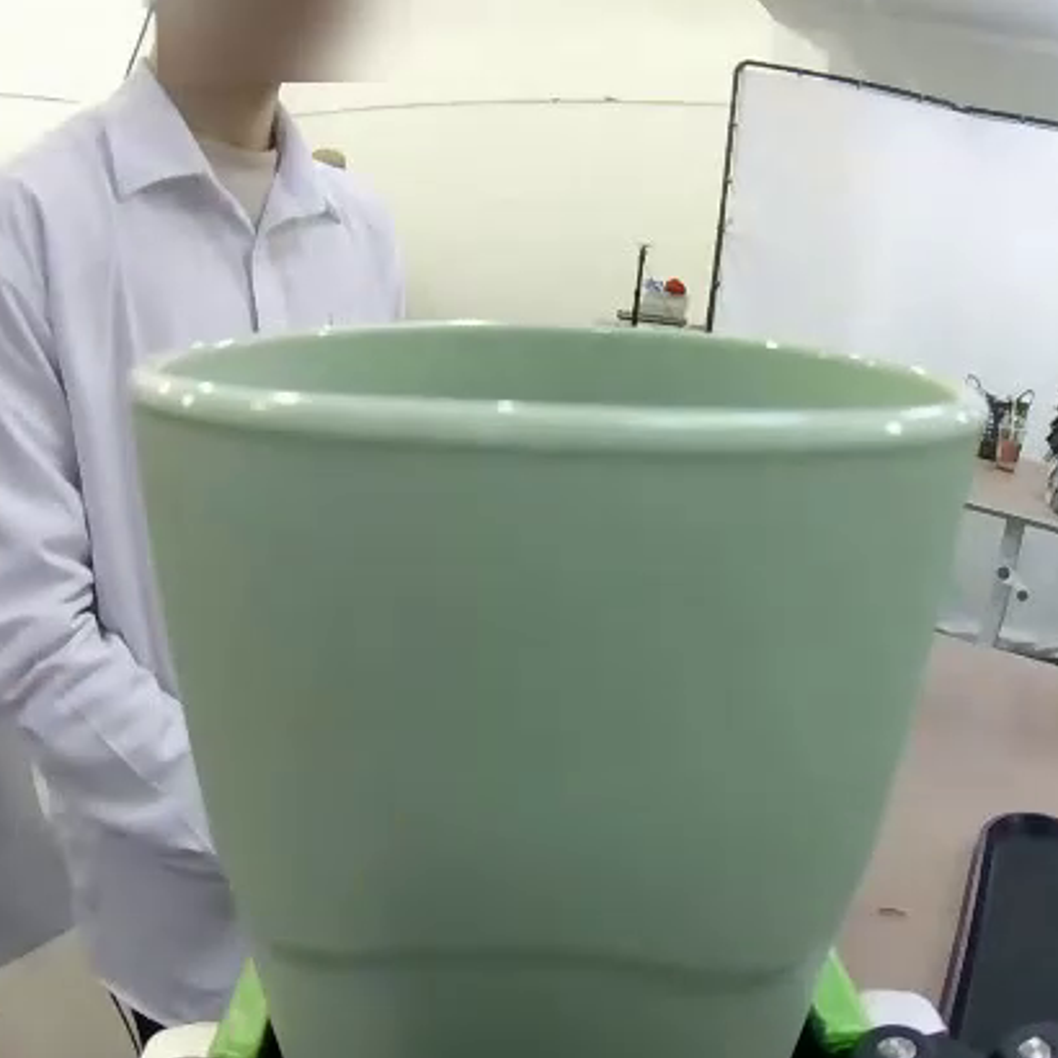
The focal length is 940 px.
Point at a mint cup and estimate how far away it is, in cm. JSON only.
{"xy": [550, 618], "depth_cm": 5.5}
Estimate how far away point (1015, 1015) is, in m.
0.440
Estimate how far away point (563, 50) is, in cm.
495.8
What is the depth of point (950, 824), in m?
0.635
